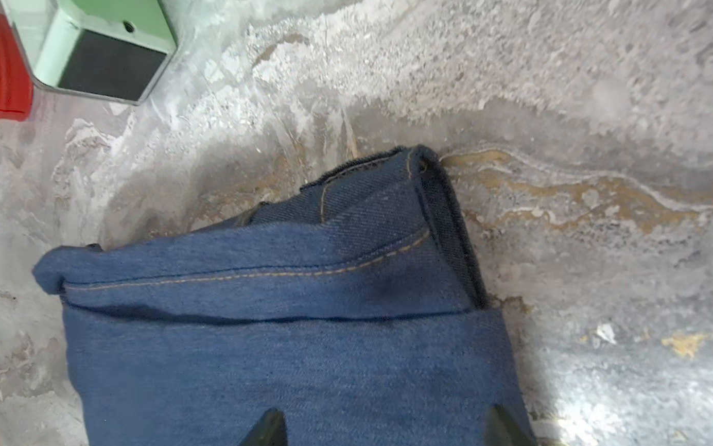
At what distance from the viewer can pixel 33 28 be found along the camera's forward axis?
0.199 metres

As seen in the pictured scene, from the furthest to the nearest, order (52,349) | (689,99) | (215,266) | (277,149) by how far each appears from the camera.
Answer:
1. (52,349)
2. (277,149)
3. (215,266)
4. (689,99)

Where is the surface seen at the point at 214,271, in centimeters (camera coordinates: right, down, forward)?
(-6.5, 2.1, 16.9)

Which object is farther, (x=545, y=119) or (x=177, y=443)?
(x=177, y=443)

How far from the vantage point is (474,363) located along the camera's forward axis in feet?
0.384

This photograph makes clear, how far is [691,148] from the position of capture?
0.094m

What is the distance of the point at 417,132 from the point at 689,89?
0.088 m

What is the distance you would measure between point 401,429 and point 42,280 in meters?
0.244

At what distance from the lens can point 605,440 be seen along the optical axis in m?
0.114

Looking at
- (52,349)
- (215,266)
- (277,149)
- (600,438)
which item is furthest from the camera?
(52,349)

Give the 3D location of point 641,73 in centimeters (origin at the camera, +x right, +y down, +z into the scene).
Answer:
(8.8, -4.3, 9.9)

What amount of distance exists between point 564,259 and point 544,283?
11 millimetres

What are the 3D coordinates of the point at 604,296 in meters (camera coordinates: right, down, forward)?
(0.085, 0.023, 0.110)

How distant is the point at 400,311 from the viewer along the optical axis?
0.131 meters

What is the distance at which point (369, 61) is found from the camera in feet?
0.500

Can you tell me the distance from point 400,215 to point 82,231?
33.8 cm

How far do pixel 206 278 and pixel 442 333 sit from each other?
0.115 metres

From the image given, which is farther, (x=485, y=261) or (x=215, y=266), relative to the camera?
(x=215, y=266)

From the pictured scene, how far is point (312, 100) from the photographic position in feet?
0.565

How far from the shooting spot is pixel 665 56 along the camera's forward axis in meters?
0.096

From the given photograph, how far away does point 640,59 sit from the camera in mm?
99

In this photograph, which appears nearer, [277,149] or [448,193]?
[448,193]

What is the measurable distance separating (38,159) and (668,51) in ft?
1.619
